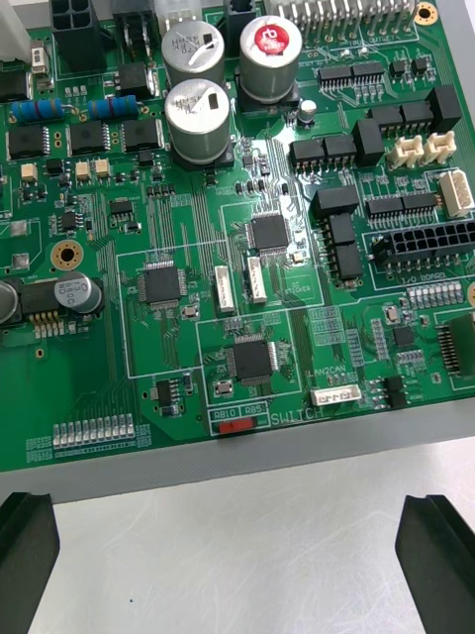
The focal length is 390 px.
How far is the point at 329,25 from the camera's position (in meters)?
0.128

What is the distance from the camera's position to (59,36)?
0.112m

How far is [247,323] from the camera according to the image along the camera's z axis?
11.0 centimetres

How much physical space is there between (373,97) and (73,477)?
145 mm

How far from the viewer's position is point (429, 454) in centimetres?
25.6

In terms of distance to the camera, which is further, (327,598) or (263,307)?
(327,598)

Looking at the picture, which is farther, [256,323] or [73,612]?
[73,612]

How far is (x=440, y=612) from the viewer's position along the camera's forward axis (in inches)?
3.28

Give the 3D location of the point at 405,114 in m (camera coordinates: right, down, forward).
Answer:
(0.053, -0.062, 0.118)

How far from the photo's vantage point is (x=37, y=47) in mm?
122

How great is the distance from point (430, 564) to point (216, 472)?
0.175 feet

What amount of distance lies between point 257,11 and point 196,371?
12.2 cm

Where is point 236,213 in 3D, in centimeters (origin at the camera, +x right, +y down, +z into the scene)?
(0.1, -3.1, 11.5)

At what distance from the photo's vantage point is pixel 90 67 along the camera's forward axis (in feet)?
0.404

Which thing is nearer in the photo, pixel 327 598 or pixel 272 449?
pixel 272 449

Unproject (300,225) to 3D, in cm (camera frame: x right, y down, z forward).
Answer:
(2.0, -2.7, 11.4)

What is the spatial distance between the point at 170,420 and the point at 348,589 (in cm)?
21.6

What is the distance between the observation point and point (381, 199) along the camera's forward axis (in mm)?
115

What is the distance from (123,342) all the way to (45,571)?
0.056m

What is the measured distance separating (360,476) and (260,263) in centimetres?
20.0

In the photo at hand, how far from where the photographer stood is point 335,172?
118 mm
